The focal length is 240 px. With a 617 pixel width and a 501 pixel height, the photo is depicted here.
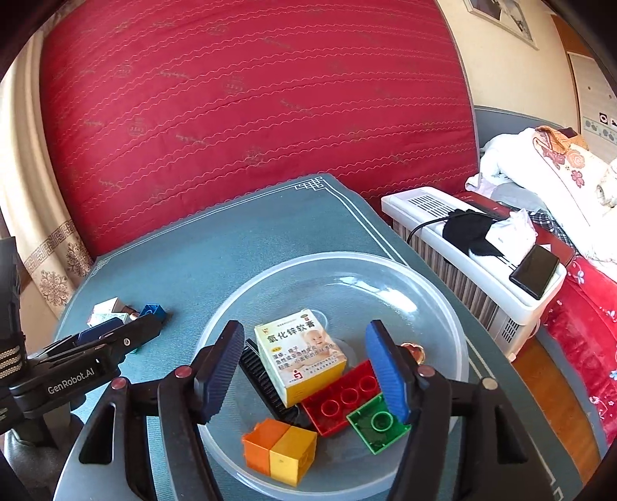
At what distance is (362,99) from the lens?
0.590 m

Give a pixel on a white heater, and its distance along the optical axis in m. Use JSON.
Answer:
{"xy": [434, 232], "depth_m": 0.473}

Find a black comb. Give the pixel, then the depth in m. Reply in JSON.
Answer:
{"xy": [262, 382], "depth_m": 0.174}

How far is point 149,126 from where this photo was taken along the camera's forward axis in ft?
1.615

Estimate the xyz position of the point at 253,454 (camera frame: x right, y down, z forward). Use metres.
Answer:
(-0.032, 0.121, 0.112)

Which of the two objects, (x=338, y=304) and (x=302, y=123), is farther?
(x=302, y=123)

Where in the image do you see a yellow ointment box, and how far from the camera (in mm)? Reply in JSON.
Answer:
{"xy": [300, 356], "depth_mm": 139}

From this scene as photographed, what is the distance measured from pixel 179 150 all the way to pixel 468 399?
0.745m

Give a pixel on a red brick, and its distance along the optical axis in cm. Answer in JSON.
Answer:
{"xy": [343, 397], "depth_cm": 14.5}

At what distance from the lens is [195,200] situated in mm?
630

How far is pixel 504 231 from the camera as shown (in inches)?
12.64

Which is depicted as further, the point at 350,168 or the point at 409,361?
the point at 350,168

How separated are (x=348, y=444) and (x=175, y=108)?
78.1 centimetres

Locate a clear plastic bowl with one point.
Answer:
(386, 277)

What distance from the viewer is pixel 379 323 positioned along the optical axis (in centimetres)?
11.0

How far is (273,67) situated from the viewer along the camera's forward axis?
19.63 inches

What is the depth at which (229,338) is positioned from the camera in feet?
0.338

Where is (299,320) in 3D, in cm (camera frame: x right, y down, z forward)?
(-0.3, 3.9, 16.3)

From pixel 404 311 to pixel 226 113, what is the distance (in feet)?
2.128

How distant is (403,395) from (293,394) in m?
0.085

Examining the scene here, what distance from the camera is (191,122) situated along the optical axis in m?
0.525

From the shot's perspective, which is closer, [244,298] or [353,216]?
[244,298]

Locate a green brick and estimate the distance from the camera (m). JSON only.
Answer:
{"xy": [380, 426], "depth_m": 0.109}
